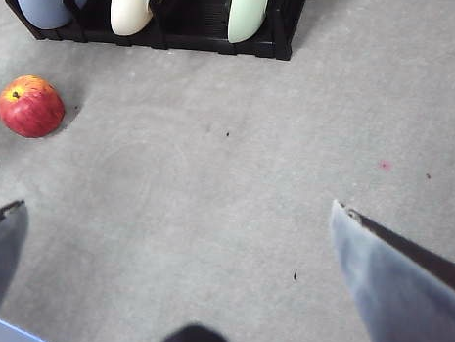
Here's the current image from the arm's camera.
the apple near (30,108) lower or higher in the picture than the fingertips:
Higher.
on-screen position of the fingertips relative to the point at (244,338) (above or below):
Above.
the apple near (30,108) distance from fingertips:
17 in.
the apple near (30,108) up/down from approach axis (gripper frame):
4 in down.
